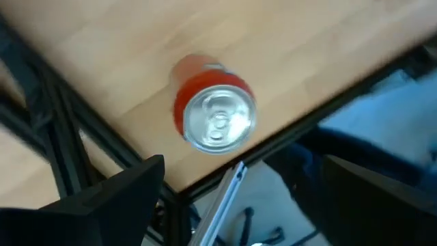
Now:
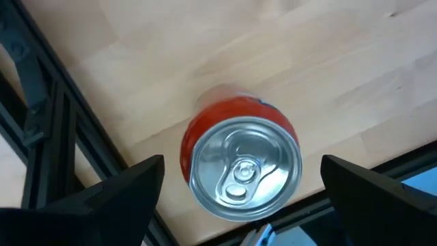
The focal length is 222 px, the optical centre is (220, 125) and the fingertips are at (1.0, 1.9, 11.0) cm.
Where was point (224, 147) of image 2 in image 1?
[203, 108]
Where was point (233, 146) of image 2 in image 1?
[209, 106]
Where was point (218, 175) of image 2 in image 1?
[203, 127]
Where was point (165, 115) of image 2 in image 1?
[146, 86]
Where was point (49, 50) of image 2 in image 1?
[28, 44]
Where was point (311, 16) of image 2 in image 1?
out of view
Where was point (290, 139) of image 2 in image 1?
[246, 97]
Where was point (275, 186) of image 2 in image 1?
[240, 128]
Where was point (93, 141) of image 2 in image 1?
[88, 119]
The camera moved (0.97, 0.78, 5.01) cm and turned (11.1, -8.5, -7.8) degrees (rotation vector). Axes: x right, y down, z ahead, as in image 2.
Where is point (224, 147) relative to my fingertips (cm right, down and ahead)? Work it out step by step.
Match in image 1: (203, 108)
Lens distortion: small, but there's too little parallax to triangulate reliably
Estimated depth ≈ 10.2 cm
Right of the camera = (x − centre x) × depth / focal length = (224 − 220) × 10.2 / 222 = 0.2 cm
Down from the camera = (y − centre y) × depth / focal length = (147 − 125) × 10.2 / 222 = 1.0 cm
From the fingertips = (right, down, depth) − fingertips = (0.2, 1.0, 10.2) − (1.0, 1.9, 11.0) = (-0.8, -0.9, -0.8) cm
Between the fingers? maybe
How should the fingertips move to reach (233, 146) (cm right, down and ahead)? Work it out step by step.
Match in image 1: (209, 106)
Lens distortion: small
Corrected for the turn = (209, 106) rotated by (-11.1, 8.5, 7.8) degrees = (242, 150)
Parallax in x = 242 − 233 = 9 px, too small to triangulate
Estimated depth ≈ 10.2 cm
Right of the camera = (x − centre x) × depth / focal length = (233 − 220) × 10.2 / 222 = 0.6 cm
Down from the camera = (y − centre y) × depth / focal length = (146 − 125) × 10.2 / 222 = 1.0 cm
From the fingertips = (right, down, depth) − fingertips = (0.6, 1.0, 10.2) − (1.0, 1.9, 11.0) = (-0.4, -0.9, -0.8) cm
Between the fingers? maybe
